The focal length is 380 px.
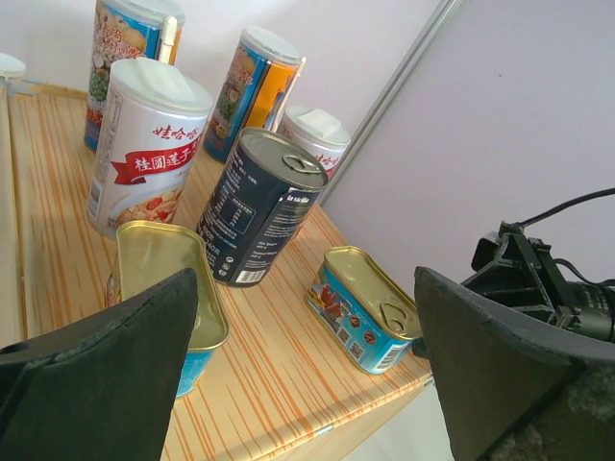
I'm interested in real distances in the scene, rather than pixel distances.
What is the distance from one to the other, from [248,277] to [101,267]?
0.346 ft

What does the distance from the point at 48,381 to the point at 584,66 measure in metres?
0.855

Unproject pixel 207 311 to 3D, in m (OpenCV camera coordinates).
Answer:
(-0.058, 0.045, 0.210)

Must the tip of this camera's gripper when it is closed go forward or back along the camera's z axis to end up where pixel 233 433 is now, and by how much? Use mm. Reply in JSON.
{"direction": "forward", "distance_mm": 59}

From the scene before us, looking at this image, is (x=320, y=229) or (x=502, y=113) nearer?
(x=320, y=229)

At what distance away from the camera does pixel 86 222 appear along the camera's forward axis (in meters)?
0.284

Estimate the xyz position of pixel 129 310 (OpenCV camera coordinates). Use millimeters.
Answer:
(-49, 21, 100)

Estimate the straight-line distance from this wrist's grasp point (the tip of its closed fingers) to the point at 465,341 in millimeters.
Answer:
66

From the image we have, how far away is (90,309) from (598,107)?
80.4cm

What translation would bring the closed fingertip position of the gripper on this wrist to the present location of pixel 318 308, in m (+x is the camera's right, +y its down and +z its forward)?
(0.009, 0.047, 0.167)

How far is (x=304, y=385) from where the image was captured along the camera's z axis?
257 mm

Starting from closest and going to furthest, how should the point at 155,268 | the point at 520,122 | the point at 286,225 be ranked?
the point at 155,268 → the point at 286,225 → the point at 520,122

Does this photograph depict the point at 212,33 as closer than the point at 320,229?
No

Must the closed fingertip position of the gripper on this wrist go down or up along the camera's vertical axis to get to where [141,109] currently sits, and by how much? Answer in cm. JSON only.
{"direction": "up", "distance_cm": 9.5}

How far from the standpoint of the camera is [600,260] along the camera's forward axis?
0.651 m

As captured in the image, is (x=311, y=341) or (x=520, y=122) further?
(x=520, y=122)

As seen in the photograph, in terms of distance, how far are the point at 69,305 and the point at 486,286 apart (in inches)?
11.78

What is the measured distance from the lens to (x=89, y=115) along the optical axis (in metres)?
0.341

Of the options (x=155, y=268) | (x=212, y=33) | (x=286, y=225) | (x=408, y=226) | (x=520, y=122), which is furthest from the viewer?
(x=408, y=226)

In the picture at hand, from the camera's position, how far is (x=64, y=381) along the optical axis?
0.227 feet

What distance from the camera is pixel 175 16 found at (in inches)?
11.92

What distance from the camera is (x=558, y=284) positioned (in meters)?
0.271

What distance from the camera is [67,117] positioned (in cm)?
37.4

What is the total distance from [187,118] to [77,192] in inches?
5.12

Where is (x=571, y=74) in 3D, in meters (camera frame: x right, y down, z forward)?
(0.472, -0.284, 0.668)

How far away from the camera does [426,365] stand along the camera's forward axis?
1.086ft

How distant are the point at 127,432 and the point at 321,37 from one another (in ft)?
2.302
